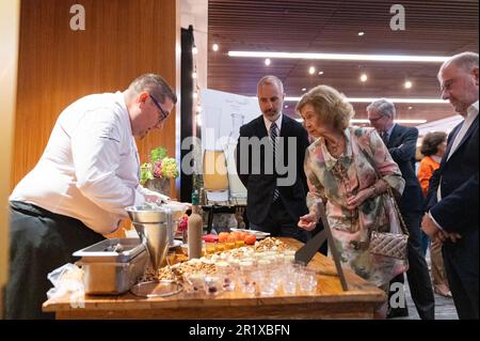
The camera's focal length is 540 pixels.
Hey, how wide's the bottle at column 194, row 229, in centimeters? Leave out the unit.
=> 6.5
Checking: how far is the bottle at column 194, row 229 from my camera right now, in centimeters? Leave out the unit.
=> 255.2
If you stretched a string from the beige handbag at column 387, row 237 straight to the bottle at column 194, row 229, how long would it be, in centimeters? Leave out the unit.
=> 92.5
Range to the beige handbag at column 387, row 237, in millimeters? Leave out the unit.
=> 2607
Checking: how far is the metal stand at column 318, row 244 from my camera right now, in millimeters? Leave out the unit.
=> 2313
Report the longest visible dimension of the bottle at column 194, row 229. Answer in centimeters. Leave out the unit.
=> 31.7
